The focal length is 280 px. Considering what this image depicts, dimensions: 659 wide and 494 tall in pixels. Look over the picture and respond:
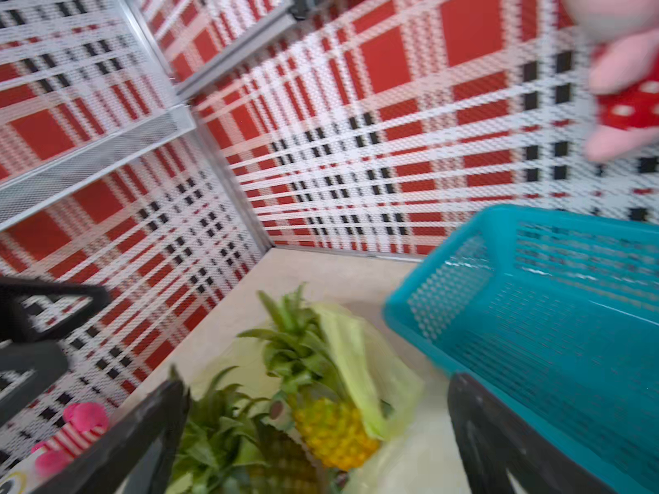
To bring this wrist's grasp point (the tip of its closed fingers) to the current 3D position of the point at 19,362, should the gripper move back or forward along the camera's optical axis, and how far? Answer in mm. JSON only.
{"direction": "forward", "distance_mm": 38}

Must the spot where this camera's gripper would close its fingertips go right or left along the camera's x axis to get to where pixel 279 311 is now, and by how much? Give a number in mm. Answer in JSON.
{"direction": "left", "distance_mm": 45}

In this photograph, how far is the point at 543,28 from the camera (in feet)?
1.05

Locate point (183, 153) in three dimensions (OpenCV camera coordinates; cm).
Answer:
(-38.8, -23.2, 70.8)

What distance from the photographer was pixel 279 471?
0.863 feet

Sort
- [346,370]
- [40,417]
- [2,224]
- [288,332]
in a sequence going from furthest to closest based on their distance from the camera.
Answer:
[40,417], [2,224], [288,332], [346,370]

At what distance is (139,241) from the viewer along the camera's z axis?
640 millimetres

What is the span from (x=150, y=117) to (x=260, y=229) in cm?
40.3

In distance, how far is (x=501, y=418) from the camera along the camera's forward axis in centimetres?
7.0

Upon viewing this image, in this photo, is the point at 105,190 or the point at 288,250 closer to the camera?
the point at 105,190

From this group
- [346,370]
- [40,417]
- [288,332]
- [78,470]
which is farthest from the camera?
[40,417]

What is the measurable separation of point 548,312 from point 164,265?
0.78m

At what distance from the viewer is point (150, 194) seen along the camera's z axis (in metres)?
0.65

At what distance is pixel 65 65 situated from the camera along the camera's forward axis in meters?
0.52

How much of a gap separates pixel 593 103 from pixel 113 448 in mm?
501

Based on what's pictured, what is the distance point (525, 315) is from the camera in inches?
15.96

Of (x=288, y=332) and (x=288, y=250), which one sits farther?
(x=288, y=250)

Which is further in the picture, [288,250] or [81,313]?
[288,250]

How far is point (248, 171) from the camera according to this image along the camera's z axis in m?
0.75

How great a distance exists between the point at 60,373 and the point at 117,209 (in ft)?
1.91

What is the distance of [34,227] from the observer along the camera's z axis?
49.7 cm

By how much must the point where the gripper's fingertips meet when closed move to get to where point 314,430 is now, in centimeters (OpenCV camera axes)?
(-1.1, 12.6, 19.0)

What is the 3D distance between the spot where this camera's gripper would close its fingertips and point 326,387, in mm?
190

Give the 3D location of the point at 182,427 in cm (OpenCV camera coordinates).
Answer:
(-5.2, 6.0, 9.6)

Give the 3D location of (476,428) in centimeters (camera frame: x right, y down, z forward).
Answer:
(4.0, 4.6, 7.8)

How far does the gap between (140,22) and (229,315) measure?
66.3 cm

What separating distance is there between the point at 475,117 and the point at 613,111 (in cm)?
17.5
